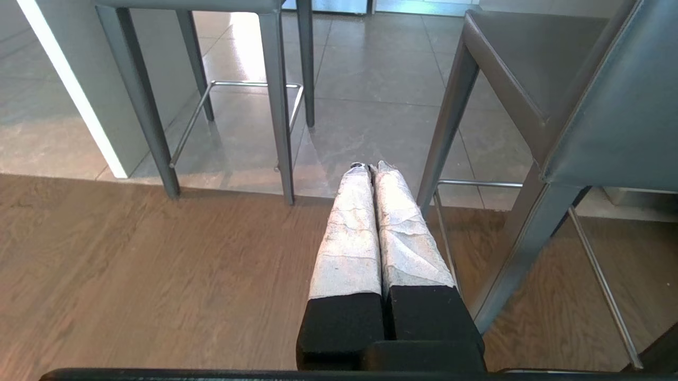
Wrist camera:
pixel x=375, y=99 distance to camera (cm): 147
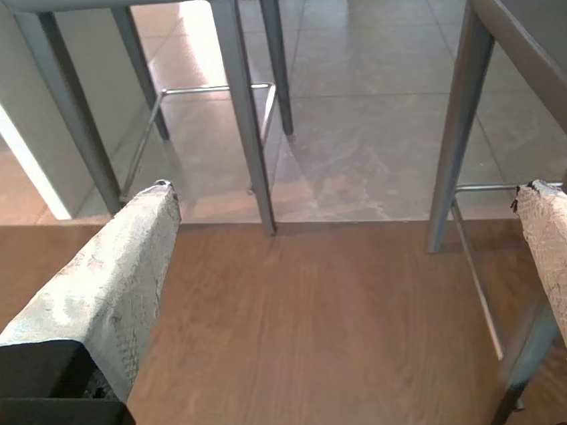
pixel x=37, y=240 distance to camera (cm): 107
